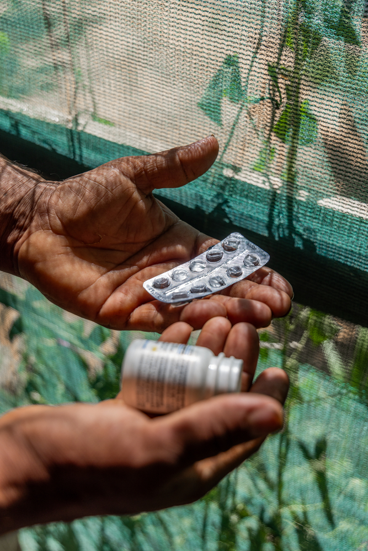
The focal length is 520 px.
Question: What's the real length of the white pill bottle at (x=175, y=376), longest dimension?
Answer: 7.2 centimeters

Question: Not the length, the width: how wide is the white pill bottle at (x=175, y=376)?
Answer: 4.0 centimeters

